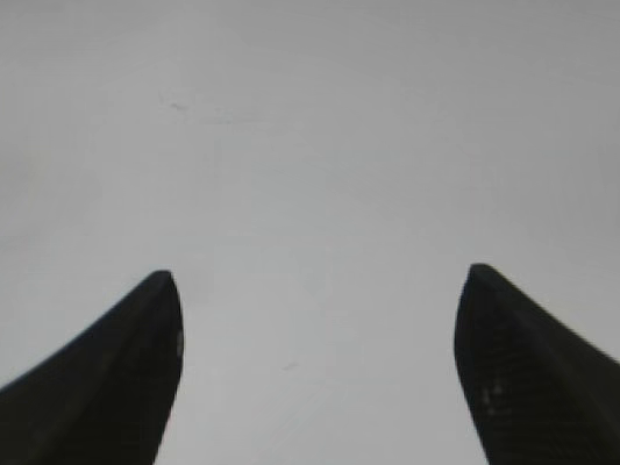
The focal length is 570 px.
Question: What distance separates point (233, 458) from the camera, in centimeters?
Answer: 30.4 cm.

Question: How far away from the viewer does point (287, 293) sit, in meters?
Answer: 0.354 m.

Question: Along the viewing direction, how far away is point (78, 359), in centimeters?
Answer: 8.5 cm.

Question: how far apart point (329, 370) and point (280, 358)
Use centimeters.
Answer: 2.9 cm.

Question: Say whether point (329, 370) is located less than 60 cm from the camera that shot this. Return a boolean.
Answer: True

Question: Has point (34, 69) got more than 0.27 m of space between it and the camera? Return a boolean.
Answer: True

